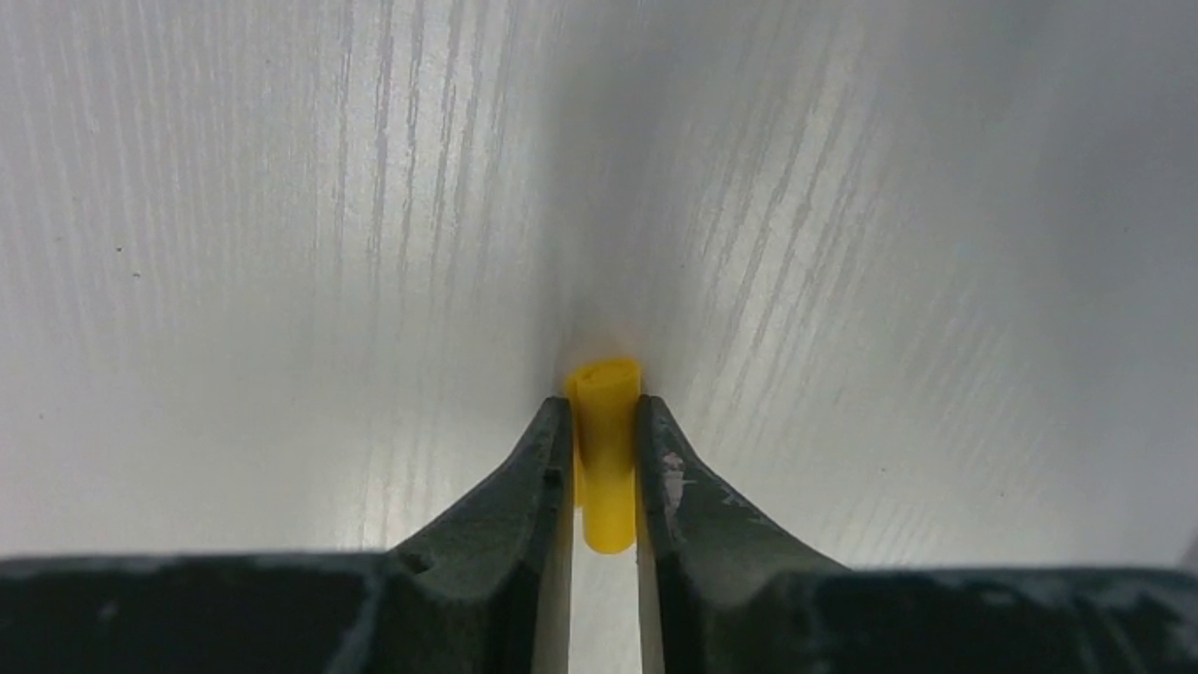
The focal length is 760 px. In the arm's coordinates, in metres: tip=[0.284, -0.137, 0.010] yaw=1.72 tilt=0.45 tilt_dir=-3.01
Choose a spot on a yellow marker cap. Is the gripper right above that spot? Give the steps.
Yellow marker cap: at (606, 380)
Where the gripper would land: (605, 415)
Gap right in the image ≈ 0.000 m
Gap up in the image ≈ 0.010 m
Image right, in the arm's axes = (cos(yaw), sin(yaw)) = (cos(1.72), sin(1.72)) = (-0.149, 0.989)
Image up, in the arm's axes = (-sin(yaw), cos(yaw)) = (-0.989, -0.149)
Move = gap right × image right + gap up × image up = 0.000 × (-0.149, 0.989) + 0.010 × (-0.989, -0.149) = (-0.010, -0.001) m
New position = tip + move = (0.284, -0.137) + (-0.010, -0.001) = (0.274, -0.138) m
Distance to move = √((-0.010)² + (-0.001)²) = 0.010 m
Lined up (within 0.02 m)? 0.010 < 0.02, so yes
